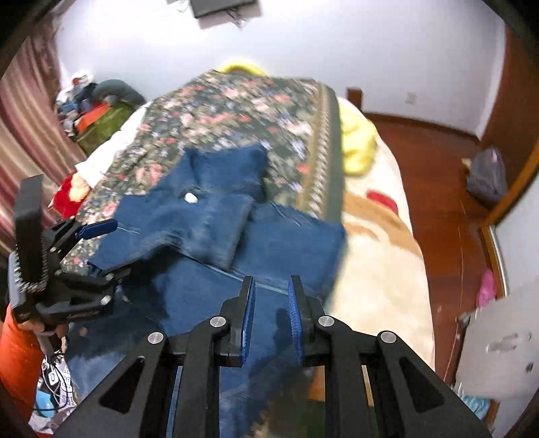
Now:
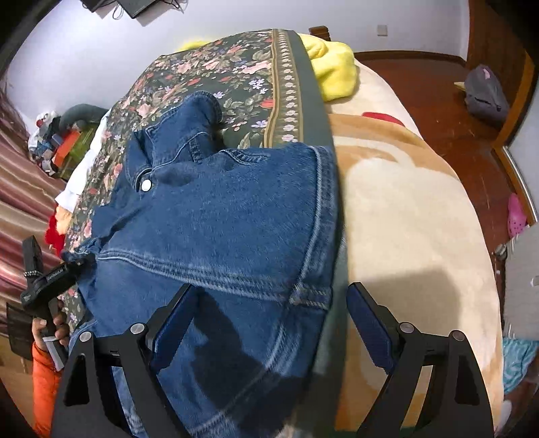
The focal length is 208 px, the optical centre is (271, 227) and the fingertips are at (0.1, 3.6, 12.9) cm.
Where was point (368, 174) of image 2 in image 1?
[357, 245]
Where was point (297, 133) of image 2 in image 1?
[321, 205]
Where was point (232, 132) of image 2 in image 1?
[275, 187]
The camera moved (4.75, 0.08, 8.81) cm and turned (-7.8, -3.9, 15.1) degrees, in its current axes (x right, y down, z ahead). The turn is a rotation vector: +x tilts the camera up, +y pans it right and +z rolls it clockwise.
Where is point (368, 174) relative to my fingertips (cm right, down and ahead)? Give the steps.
In image 1: (357, 245)
Lens distortion: too large to triangulate
Depth: about 13.8 cm
Right of the camera: about 7.2 cm
Down from the camera: about -3.9 cm
Offset = (right, down, depth) - fingertips = (7.2, -3.9, 13.8) - (0.1, 3.6, 12.9) = (7.1, -7.5, 0.9) cm
Between the fingers? no
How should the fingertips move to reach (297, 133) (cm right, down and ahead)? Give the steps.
In image 1: (321, 205)
Lens distortion: small
Corrected for the turn = (321, 205) rotated by (7.8, 3.9, -15.1) degrees = (326, 160)
Disparity in x = 326 - 297 = 29 px
Pixels from centre = 326 - 271 = 55 px
Depth = (focal length * move right - pixels from centre * move ahead) / disparity = (208 * 4.75 - 55 * 8.81) / 29 = (988 - 484.55) / 29 = 503.45 / 29 = 17.4 cm
Right of the camera: about 2.4 cm
Down from the camera: about -8.5 cm
Offset = (right, down, depth) - fingertips = (2.4, -8.5, 17.4) - (0.1, 3.6, 12.9) = (2.3, -12.1, 4.5) cm
Between the fingers? no
